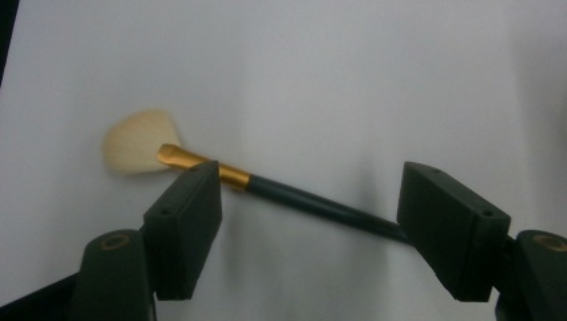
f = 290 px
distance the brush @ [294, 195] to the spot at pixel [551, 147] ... 0.124 metres
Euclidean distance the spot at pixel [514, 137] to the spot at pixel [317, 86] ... 0.094 metres
